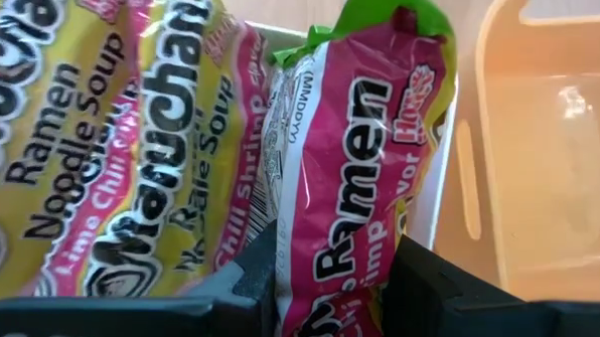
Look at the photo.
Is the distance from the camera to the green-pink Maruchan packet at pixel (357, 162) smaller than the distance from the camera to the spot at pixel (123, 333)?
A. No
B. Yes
A

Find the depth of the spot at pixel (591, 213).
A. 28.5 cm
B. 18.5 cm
B

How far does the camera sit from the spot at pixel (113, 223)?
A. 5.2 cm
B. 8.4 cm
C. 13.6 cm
B

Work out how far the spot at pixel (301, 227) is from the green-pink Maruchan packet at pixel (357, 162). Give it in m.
0.017 m.

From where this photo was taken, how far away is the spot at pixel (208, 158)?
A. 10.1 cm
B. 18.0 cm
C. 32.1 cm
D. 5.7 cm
A

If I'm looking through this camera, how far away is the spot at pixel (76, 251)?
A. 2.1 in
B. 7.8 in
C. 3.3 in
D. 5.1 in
C

